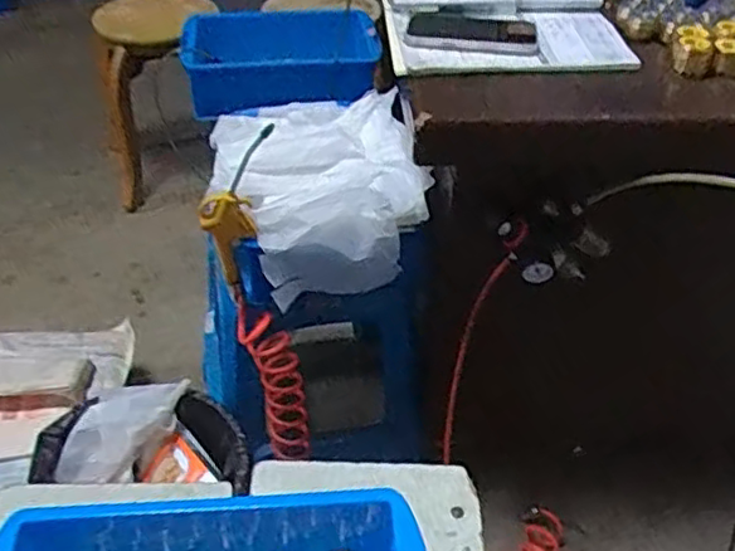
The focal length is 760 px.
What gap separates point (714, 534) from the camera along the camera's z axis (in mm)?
1144

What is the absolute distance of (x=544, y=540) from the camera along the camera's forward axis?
1165mm

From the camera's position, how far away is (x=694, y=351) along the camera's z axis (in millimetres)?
1061

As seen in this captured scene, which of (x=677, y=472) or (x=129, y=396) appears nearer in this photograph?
(x=129, y=396)

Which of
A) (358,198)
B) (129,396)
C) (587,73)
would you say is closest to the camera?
(587,73)

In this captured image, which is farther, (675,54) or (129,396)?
(129,396)

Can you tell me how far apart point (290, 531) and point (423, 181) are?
429 mm

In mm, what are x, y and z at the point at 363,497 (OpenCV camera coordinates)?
(-4, 203, 697)

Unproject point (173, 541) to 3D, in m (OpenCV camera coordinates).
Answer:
(-0.177, 0.243, 0.695)

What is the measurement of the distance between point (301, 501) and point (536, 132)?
1.464 feet

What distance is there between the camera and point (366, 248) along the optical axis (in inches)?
37.57

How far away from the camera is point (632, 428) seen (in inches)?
44.61

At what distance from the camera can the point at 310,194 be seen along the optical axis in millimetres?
904

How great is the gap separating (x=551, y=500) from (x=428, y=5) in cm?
76.7

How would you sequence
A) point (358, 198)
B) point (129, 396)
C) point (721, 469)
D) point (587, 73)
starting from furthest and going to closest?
point (721, 469)
point (129, 396)
point (358, 198)
point (587, 73)

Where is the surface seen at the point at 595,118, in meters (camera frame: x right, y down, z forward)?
(0.237, -0.162, 0.790)

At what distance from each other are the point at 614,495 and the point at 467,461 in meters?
0.23

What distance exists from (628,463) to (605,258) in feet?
1.28

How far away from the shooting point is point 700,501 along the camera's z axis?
114.9 centimetres

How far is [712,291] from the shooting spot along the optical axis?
1.00 meters

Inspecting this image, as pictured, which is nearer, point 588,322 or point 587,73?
point 587,73

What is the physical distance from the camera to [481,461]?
118.6 cm

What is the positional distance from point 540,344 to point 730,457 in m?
0.35
